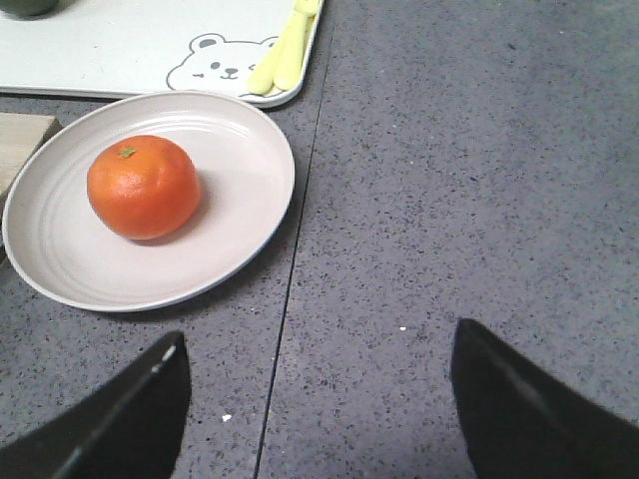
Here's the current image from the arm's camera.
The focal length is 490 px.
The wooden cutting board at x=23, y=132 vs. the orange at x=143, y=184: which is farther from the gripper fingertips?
The wooden cutting board
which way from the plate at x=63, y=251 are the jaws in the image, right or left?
Right
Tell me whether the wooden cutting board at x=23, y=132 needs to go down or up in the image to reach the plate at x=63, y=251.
Down
